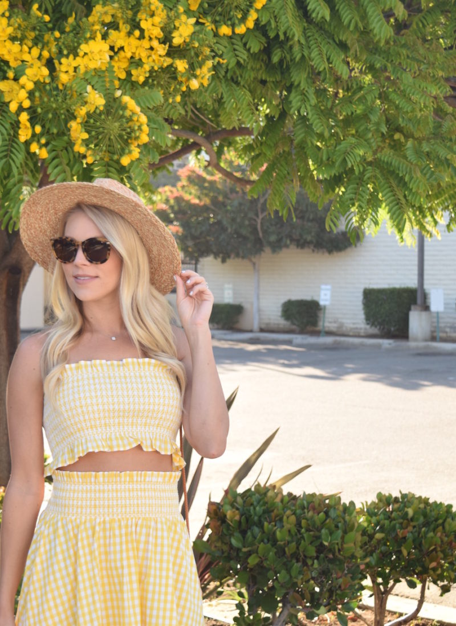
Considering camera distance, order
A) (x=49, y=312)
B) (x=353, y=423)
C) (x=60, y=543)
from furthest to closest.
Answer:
(x=353, y=423), (x=49, y=312), (x=60, y=543)

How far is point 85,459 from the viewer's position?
6.84ft

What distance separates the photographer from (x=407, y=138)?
12.3 feet

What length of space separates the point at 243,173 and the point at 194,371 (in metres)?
20.9

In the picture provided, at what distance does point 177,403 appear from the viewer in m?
2.20

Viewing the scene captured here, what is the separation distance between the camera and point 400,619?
3.58 m

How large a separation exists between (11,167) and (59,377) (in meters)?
1.21

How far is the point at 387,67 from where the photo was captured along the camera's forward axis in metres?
3.57

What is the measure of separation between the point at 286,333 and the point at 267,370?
387 inches

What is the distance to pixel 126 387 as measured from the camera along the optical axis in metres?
2.12

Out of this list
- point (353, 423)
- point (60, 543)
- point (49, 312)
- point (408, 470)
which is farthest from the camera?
point (353, 423)

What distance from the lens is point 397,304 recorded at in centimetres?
2267

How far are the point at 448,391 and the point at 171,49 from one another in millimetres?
10407

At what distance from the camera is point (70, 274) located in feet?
7.28

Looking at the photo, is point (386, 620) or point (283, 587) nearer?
point (283, 587)

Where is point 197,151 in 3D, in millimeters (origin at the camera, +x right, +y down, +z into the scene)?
(-223, -1180, 5715)

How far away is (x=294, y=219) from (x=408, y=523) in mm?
1795

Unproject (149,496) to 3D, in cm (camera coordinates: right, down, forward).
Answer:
(-21, 49, 208)

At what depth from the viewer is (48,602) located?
1978mm

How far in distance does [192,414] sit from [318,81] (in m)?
2.10

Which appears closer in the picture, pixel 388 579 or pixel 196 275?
pixel 196 275

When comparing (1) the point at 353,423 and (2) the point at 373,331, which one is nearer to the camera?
(1) the point at 353,423

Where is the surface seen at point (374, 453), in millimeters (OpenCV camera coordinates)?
(1590, 1528, 8508)
